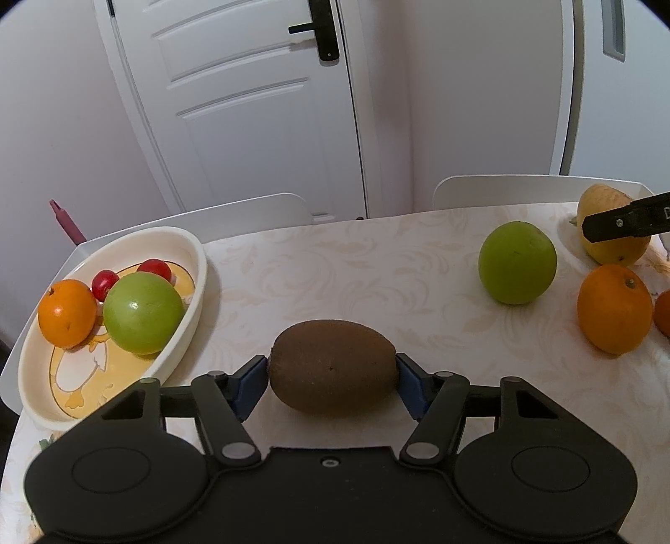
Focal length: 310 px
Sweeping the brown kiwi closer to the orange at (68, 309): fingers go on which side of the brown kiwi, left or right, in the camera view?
right
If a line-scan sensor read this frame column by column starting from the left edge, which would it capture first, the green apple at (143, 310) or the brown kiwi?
the green apple
